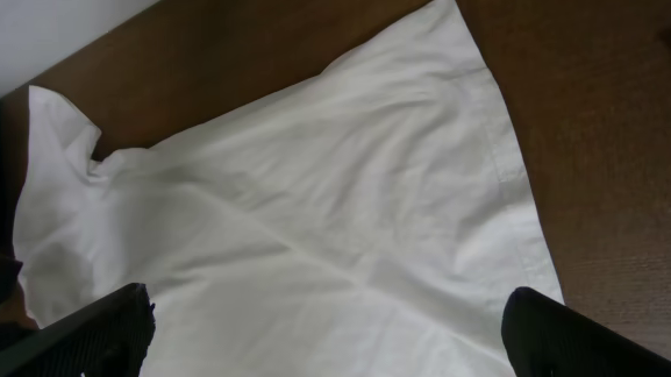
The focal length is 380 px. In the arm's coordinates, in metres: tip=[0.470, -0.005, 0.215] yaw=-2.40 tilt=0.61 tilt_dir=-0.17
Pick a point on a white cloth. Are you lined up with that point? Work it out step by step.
White cloth: at (322, 227)
Where the gripper would land if lowered straight down: (439, 221)
Error right in the picture ≈ -0.101 m
Error up in the picture ≈ -0.009 m
Picture right, in the arm's axes = (cos(yaw), sin(yaw)) = (cos(-2.40), sin(-2.40)) = (-0.737, -0.675)
Picture up, in the arm's axes = (-sin(yaw), cos(yaw)) = (0.675, -0.737)
Move = error right * picture right + error up * picture up = -0.101 * (-0.737, -0.675) + (-0.009) * (0.675, -0.737) = (0.068, 0.075) m
Goal = tip + move = (0.470, -0.005) + (0.068, 0.075) = (0.538, 0.070) m
Length of the move = sqrt(0.068^2 + 0.075^2) = 0.101 m
Lined up (within 0.02 m)? 0.101 >= 0.02, so no
